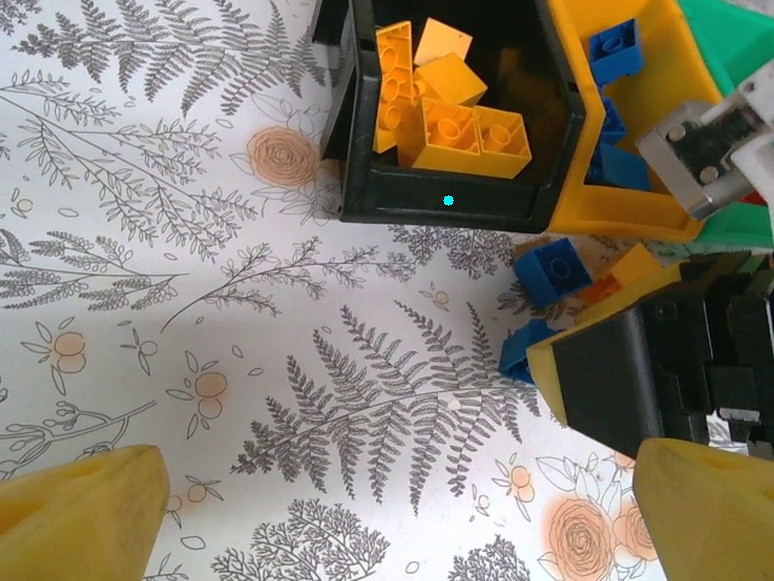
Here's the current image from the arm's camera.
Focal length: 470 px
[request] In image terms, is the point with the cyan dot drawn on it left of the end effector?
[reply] no
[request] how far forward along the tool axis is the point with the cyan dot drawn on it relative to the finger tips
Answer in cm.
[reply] about 16.6 centimetres
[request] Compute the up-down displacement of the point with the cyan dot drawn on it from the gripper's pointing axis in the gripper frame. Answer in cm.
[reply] up by 0.9 centimetres
